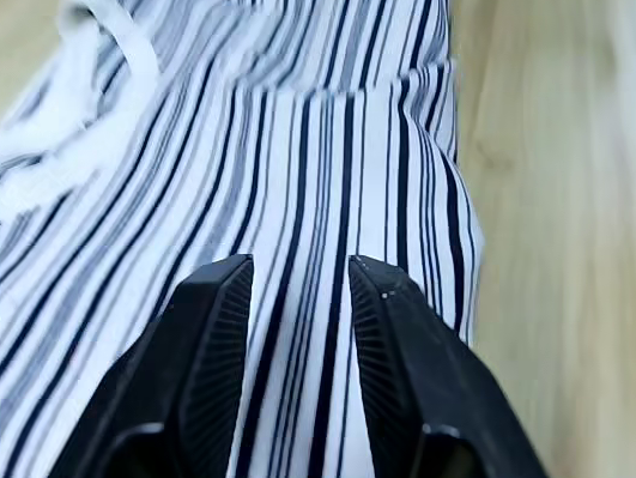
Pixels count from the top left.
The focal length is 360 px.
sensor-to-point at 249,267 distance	9.7 centimeters
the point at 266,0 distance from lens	22.9 centimeters
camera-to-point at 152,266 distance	14.3 centimeters
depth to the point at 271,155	17.1 centimeters
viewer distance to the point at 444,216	15.4 centimeters
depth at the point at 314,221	15.4 centimeters
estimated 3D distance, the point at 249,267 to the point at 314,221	6.1 centimeters
